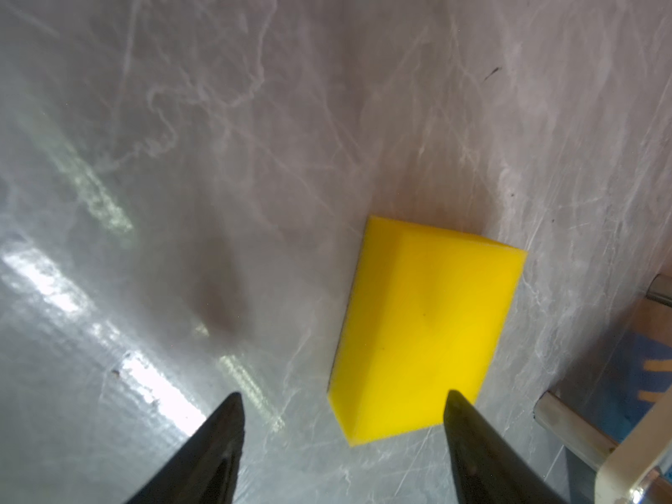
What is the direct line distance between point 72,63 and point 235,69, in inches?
1.5in
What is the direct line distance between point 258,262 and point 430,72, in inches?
3.8in
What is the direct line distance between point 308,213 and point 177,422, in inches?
3.5in
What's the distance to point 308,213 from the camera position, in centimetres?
10.6cm
